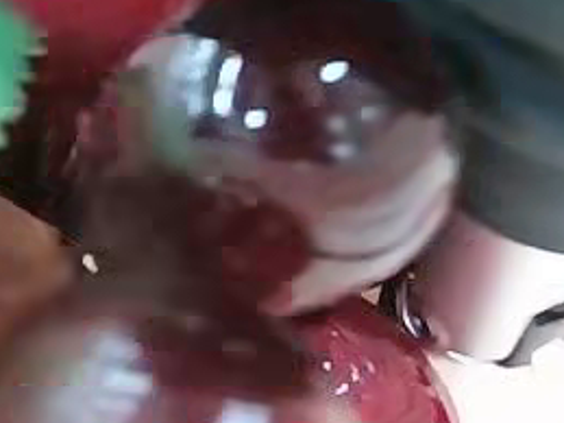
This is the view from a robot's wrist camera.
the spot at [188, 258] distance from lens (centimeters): 6.3
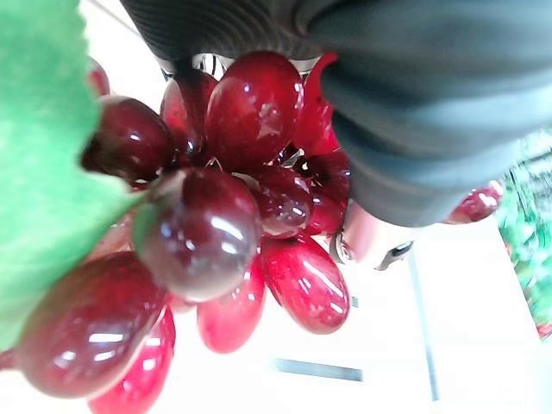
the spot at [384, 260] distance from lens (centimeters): 8.4
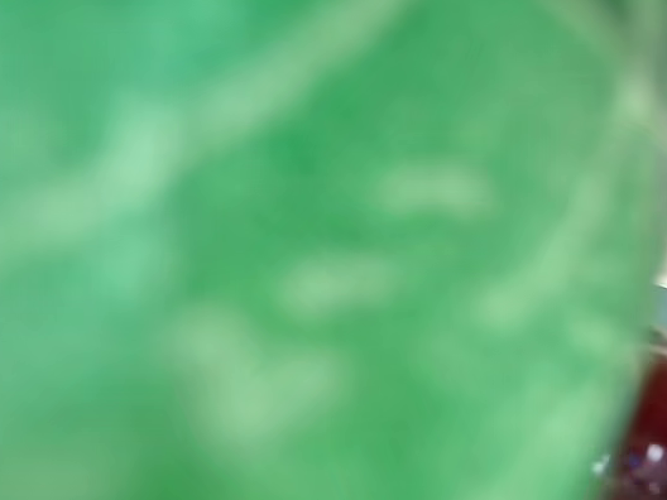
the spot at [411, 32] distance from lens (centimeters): 12.2
